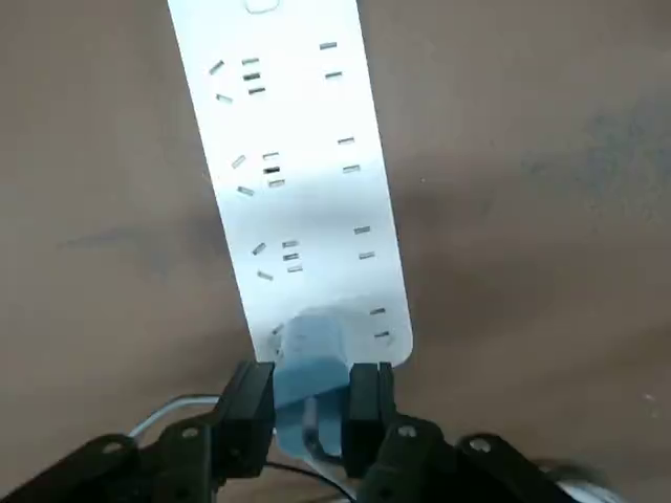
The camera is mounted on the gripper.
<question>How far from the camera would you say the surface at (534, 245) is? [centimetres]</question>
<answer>22.2 centimetres.</answer>
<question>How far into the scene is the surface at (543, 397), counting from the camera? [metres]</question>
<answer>0.241 metres.</answer>
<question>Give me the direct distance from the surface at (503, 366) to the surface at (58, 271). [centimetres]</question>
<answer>25.6 centimetres.</answer>
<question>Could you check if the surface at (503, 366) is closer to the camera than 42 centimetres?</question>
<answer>Yep.</answer>
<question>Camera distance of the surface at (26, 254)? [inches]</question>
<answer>8.5 inches.</answer>
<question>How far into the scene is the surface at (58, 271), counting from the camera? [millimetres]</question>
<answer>218 millimetres.</answer>
